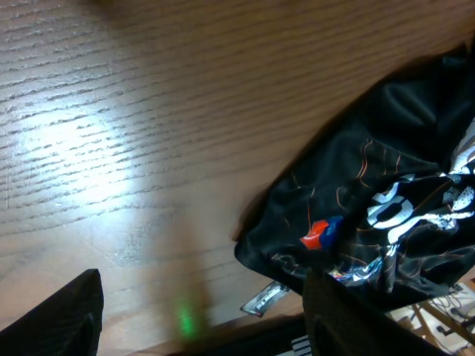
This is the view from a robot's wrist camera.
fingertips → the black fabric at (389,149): 7 in
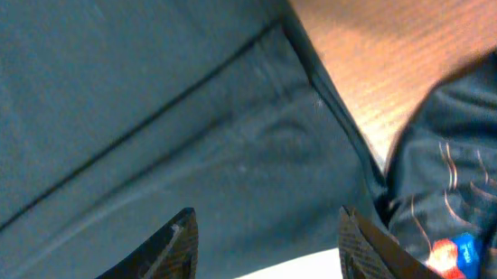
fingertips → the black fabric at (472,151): 6 in
